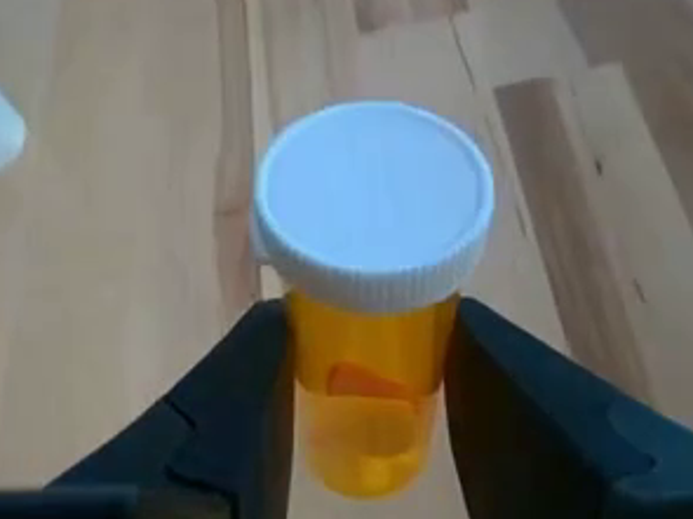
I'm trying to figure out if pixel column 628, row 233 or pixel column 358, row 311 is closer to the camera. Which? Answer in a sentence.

That would be pixel column 358, row 311.

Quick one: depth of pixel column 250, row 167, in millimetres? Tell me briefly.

Somewhere near 270 mm.

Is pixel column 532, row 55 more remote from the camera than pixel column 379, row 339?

Yes.

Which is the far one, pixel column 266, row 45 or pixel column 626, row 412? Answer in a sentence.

Pixel column 266, row 45 is further.

